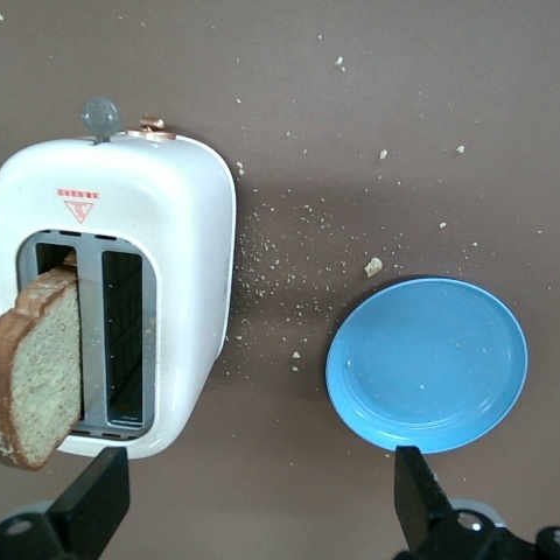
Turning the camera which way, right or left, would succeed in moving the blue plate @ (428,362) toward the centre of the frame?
right
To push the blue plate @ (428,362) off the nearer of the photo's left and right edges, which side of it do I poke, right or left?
left
